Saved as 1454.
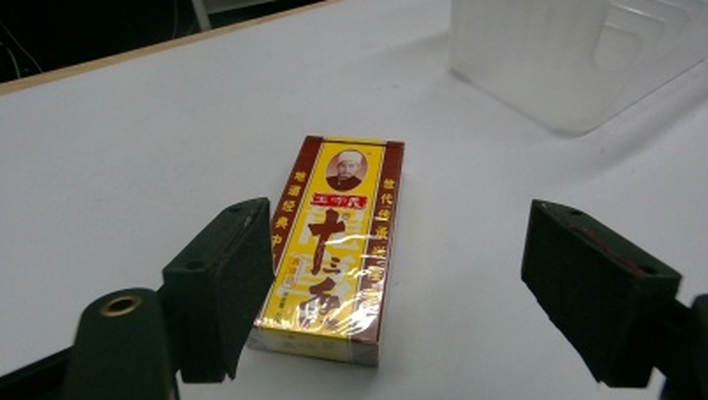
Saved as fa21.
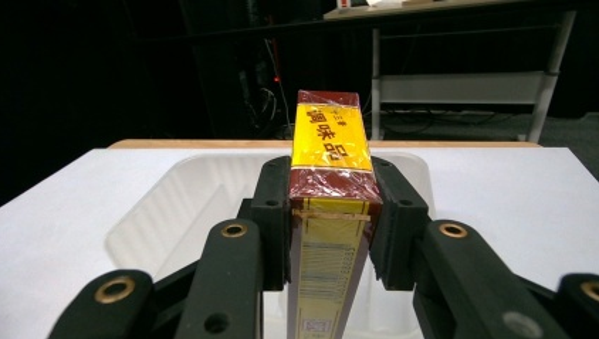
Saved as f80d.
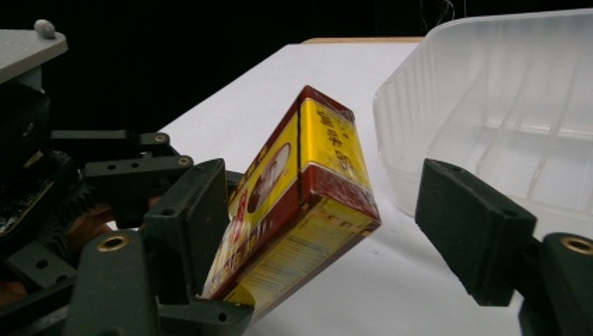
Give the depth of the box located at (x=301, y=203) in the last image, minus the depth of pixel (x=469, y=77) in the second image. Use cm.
-146.1 cm.

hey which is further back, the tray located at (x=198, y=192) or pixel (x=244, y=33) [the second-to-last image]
Pixel (x=244, y=33).

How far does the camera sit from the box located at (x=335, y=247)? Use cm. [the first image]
17.7 cm.

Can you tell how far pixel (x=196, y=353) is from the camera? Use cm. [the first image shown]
7.2 cm.

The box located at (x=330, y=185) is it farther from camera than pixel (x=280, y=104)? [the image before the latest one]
Nope.

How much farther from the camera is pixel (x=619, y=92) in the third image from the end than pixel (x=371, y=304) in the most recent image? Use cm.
5.3 cm.

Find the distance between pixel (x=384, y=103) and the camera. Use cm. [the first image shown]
29.4 cm.

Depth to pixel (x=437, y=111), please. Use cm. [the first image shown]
28.4 cm.

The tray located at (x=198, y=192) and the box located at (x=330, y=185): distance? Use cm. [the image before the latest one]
26.8 cm.

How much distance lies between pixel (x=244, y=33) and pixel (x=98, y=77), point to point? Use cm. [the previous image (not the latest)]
60.4 cm.

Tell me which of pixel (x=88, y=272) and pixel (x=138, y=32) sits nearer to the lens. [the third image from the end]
Pixel (x=88, y=272).

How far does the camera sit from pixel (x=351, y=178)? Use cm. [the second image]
8.3 cm.

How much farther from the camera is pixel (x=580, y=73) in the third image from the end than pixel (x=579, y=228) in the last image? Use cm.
7.9 cm.

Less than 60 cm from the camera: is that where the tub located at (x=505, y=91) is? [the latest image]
Yep.

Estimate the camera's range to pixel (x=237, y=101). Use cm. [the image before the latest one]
163.1 cm.

